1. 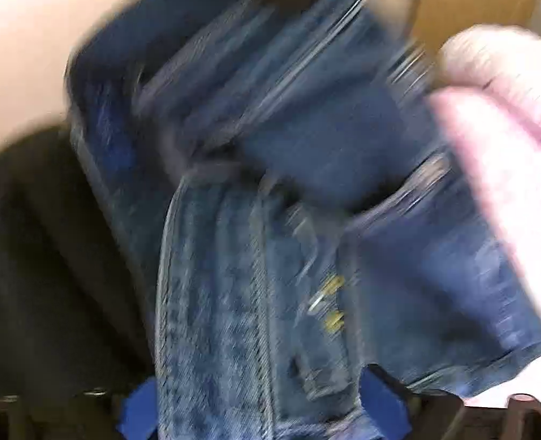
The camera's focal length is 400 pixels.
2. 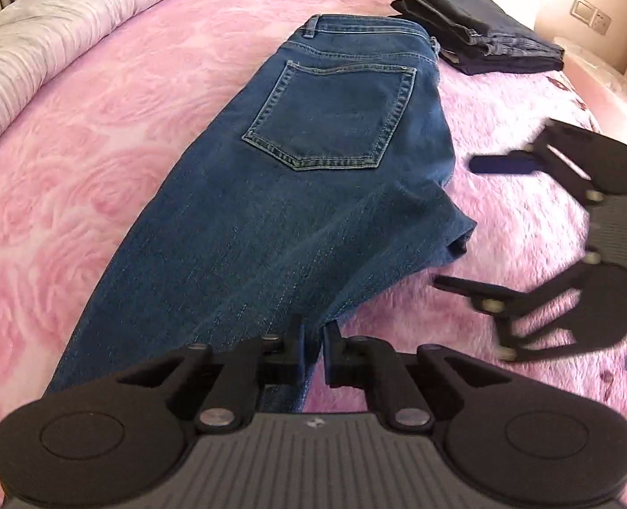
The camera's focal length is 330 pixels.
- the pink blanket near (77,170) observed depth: 0.282 m
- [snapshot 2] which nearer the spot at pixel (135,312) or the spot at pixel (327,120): the spot at pixel (135,312)
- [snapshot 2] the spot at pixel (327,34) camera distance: 0.354 m
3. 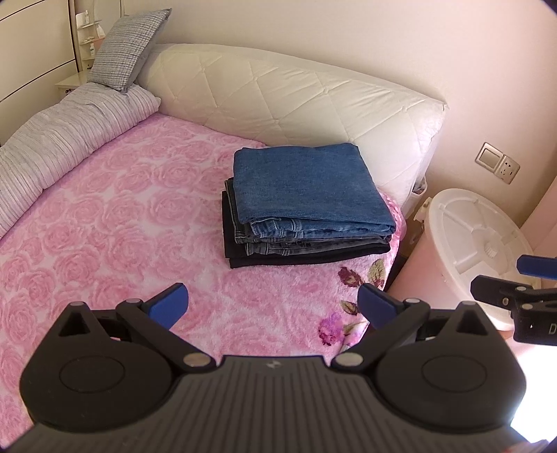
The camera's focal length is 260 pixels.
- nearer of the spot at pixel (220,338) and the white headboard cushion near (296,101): the spot at pixel (220,338)
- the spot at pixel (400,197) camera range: 0.719 m
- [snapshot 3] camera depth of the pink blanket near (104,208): 0.606 m
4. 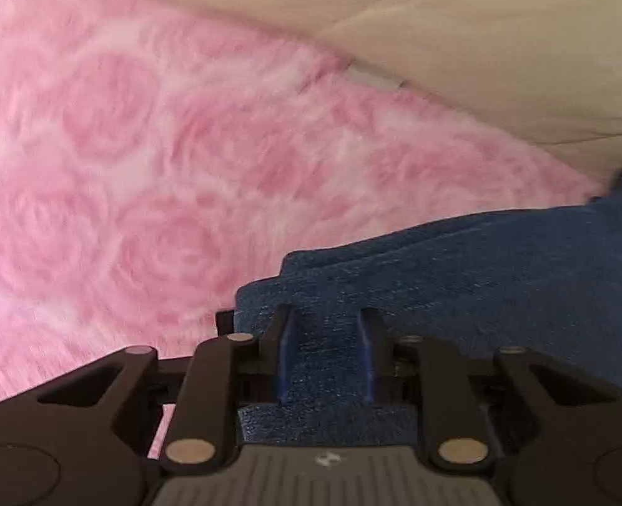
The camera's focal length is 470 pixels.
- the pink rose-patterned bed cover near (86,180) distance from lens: 0.328 m
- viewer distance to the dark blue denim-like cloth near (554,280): 0.172 m
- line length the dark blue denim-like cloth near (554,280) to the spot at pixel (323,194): 0.187 m
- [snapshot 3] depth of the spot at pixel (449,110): 0.627 m
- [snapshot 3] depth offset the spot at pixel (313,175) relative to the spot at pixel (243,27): -0.230 m
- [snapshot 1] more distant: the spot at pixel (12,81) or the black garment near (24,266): the spot at pixel (12,81)
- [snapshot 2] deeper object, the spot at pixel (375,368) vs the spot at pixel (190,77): the spot at pixel (190,77)
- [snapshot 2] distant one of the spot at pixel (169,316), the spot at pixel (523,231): the spot at pixel (523,231)
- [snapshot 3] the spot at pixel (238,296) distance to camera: 0.479 m
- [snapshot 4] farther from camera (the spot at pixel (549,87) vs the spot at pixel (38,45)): the spot at pixel (38,45)
